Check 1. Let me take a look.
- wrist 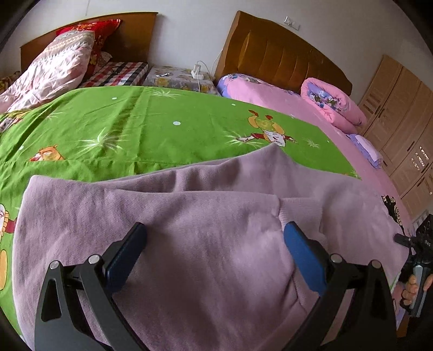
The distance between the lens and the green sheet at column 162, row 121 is 243 millimeters.
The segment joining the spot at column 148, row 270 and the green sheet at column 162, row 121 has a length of 216 millimeters.
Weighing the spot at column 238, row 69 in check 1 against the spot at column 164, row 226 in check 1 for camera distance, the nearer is the spot at column 164, row 226 in check 1.
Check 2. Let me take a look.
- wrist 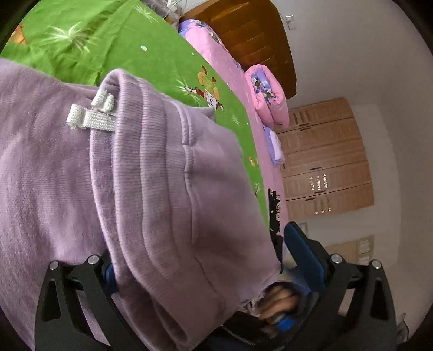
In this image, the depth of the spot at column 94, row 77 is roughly 107 millimeters.
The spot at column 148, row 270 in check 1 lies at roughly 87 millimeters from the camera.
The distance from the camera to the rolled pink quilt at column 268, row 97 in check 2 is 1313 millimeters.
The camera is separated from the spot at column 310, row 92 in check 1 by 1215 millimeters.
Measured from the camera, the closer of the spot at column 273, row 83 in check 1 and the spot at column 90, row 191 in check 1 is the spot at column 90, row 191 in check 1.
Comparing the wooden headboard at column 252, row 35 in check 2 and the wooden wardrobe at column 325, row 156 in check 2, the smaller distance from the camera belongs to the wooden headboard.
